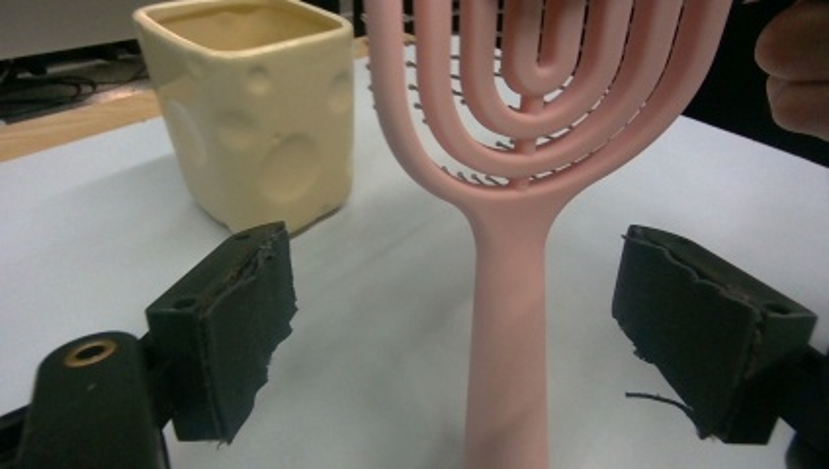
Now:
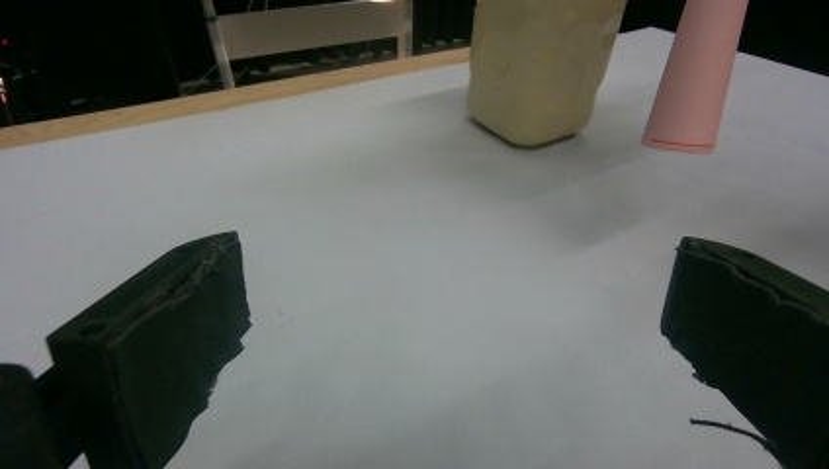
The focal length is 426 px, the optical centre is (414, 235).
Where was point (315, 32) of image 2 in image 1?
[95, 24]
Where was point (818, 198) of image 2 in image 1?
[598, 260]
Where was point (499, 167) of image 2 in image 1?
hidden
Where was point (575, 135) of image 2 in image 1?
[342, 206]
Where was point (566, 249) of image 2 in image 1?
[293, 436]
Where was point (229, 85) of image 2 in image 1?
out of view
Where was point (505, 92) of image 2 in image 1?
[215, 182]
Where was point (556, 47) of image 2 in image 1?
[256, 128]
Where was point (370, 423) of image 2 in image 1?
out of view
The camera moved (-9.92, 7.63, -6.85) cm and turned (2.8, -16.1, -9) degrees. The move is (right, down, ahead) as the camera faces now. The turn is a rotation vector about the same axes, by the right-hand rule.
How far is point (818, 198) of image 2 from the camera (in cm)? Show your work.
Same point in image 1: (598, 260)
Lens distortion: small
Corrected for the turn = (598, 260) rotated by (-2.8, 16.1, 9) degrees = (756, 332)
Shift in y = 332 − 198 = 134 px
Pixels from centre = 332 − 235 = 97 px
Depth = (focal length × move down − pixels from centre × move ahead) / shift = (426 × 7.63 − 97 × (-6.85)) / 134 = (3250.38 − (-664.45)) / 134 = 3914.83 / 134 = 29.2 cm
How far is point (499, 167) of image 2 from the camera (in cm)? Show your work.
Same point in image 1: hidden, so can't triangulate
Depth ≈ 30.7 cm
